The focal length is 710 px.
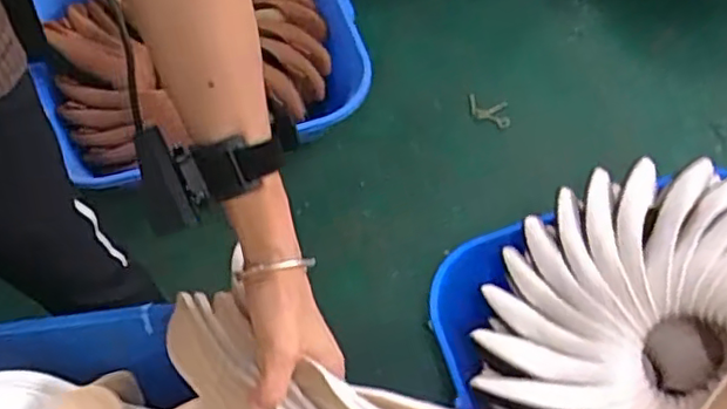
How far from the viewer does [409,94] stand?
5.005 ft

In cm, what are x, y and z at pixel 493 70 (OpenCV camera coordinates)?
(28.2, -28.7, 156.7)

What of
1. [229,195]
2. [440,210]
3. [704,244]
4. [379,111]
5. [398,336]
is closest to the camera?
[229,195]

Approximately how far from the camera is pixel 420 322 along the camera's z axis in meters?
1.201

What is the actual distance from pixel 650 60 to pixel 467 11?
41.6 centimetres

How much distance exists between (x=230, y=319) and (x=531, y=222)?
627 mm

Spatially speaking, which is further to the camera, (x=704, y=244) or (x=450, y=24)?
(x=450, y=24)

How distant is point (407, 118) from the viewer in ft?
4.879

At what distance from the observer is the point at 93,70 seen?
1331 millimetres

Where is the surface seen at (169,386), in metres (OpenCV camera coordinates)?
(-0.165, 0.155, 0.601)

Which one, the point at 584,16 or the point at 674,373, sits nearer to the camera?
the point at 674,373

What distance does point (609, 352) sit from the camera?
90.8 centimetres

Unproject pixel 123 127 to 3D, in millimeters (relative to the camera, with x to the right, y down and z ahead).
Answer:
(-415, -132, 1259)

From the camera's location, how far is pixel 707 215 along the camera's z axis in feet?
3.279

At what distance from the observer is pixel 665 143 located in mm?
1286

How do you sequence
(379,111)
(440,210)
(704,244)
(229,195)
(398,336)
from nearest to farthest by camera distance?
(229,195) < (704,244) < (398,336) < (440,210) < (379,111)

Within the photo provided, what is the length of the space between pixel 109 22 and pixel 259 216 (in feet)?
3.530

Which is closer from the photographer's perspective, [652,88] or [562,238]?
[562,238]

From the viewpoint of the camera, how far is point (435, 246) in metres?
1.268

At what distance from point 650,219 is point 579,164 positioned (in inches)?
13.84

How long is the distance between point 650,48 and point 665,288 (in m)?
0.824

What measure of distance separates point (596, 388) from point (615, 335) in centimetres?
7.2

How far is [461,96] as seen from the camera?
59.09 inches
